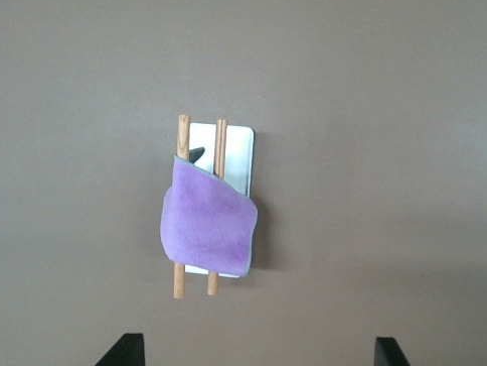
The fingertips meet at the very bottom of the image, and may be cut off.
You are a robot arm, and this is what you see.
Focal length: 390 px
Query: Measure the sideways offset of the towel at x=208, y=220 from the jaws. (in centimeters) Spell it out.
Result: Left nine centimetres
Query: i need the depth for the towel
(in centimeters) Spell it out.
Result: Fifty-one centimetres
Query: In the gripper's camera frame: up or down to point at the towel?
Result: Up
